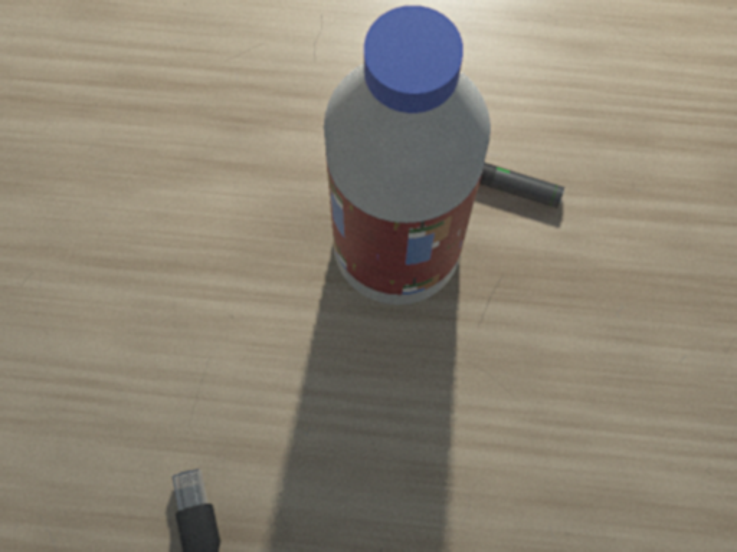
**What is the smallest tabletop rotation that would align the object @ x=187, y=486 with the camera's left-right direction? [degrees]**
75

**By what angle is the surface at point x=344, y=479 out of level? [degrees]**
0

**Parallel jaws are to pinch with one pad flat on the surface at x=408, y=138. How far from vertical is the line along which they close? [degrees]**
65

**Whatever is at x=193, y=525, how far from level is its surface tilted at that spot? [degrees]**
2

